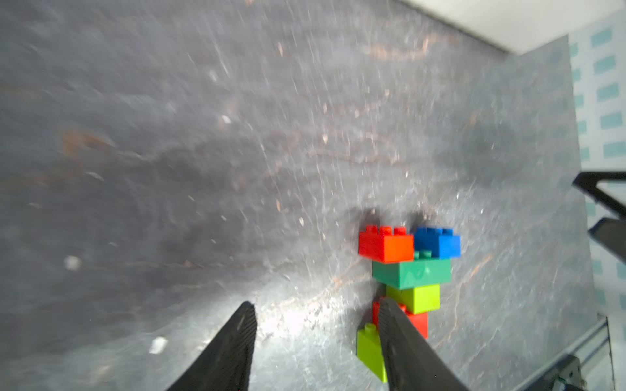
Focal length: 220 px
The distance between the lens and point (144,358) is 0.121 m.
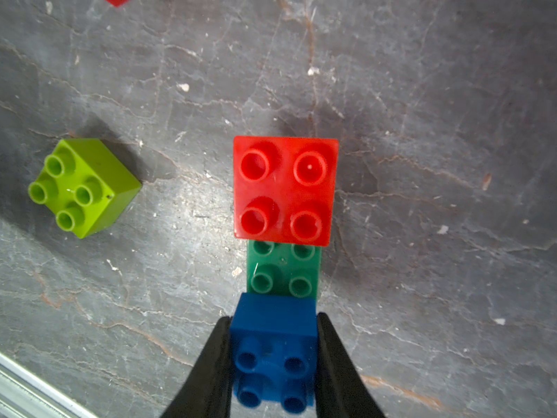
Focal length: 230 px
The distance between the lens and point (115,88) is 0.108 m.
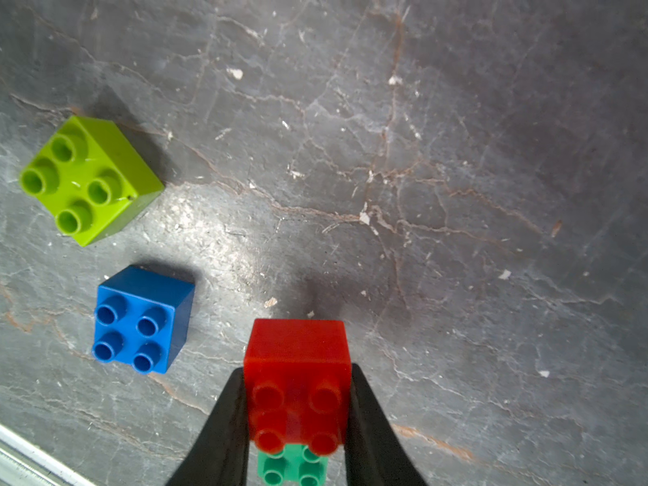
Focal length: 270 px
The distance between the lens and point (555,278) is 0.127 m.
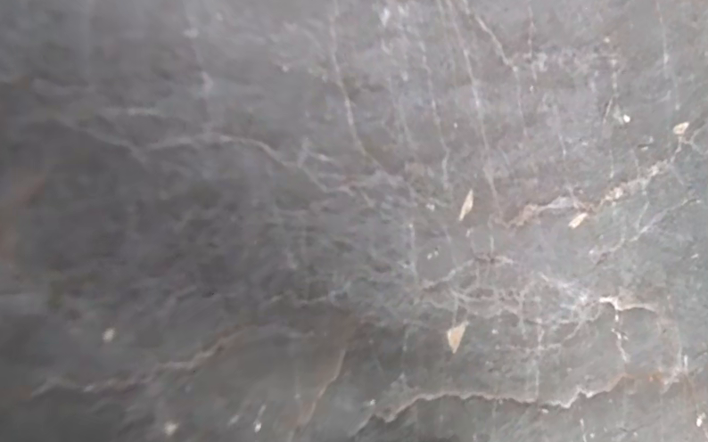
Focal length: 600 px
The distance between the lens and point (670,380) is 0.152 m.
